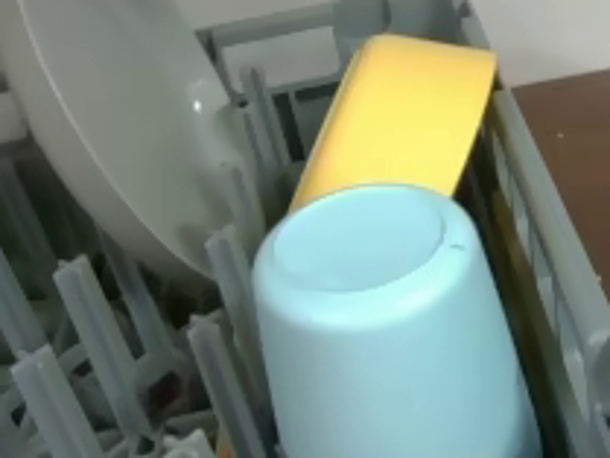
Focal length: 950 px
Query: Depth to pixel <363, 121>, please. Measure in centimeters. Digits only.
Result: 32
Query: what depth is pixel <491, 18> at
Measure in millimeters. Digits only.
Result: 592
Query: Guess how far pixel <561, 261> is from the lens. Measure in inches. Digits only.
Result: 10
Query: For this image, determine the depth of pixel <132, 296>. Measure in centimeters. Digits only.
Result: 41
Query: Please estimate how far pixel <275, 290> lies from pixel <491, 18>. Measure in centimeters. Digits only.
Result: 41
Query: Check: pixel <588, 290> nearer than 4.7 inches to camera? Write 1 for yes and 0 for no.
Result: 0
